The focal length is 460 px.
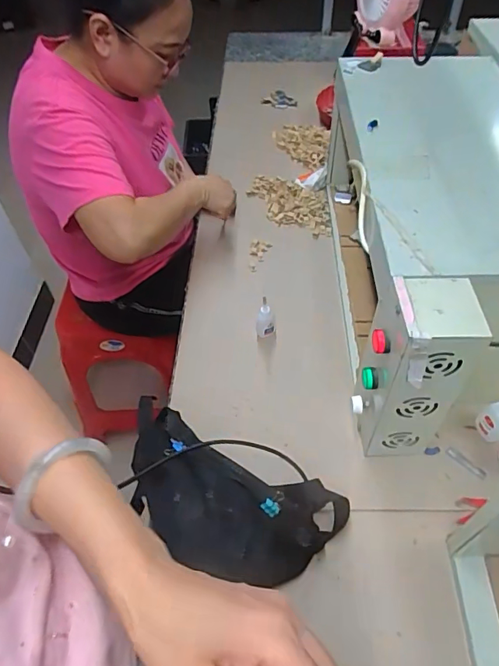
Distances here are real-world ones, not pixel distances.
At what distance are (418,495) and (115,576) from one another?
0.490 meters

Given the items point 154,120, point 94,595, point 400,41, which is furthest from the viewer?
point 400,41

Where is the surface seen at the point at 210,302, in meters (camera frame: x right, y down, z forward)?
(-0.075, -0.063, 0.901)

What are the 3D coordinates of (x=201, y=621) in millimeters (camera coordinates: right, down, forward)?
(-24, 144, 238)

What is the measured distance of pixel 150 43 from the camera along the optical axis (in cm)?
74.5

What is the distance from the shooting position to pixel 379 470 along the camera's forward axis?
65.6 centimetres

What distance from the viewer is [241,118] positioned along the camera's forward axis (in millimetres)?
1472

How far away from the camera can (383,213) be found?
574mm

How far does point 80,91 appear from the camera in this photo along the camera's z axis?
0.786m

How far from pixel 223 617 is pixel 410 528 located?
0.446 m

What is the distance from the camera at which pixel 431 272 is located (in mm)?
506

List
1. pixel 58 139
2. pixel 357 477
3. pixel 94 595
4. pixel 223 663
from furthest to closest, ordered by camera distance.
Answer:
1. pixel 58 139
2. pixel 357 477
3. pixel 94 595
4. pixel 223 663

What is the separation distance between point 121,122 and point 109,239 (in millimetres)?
307

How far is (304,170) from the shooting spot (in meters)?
1.223

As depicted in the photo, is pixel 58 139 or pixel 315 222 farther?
pixel 315 222

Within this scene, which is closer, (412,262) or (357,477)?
(412,262)

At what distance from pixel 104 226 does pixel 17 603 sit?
0.533 m

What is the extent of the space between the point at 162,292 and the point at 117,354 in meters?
0.258

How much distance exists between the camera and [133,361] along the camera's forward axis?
4.047 feet

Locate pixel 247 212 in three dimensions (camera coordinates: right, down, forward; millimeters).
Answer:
(-4, -283, 1064)

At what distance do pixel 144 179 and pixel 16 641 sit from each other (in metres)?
0.754

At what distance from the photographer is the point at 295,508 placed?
23.23 inches

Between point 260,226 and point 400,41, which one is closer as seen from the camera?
point 260,226
